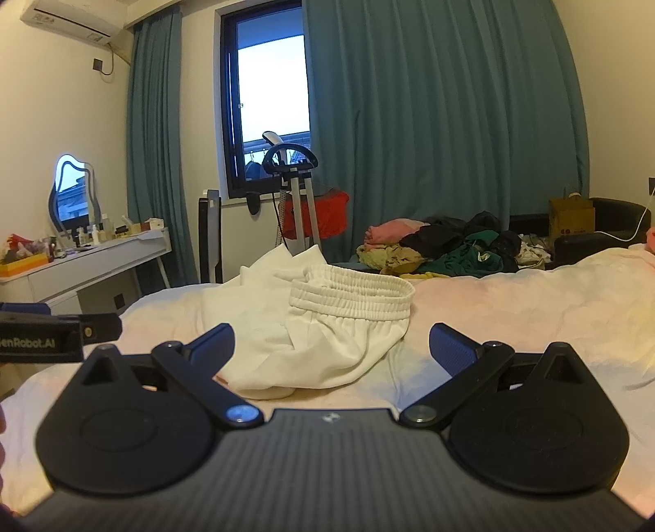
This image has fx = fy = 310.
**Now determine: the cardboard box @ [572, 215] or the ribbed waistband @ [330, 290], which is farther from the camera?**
My answer is the cardboard box.

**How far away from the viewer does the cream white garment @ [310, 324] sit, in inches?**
Maybe 17.3 inches.

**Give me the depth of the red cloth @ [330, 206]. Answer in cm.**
That's 135.2 centimetres.

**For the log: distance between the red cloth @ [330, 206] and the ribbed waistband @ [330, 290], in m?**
Estimated: 0.942 metres.

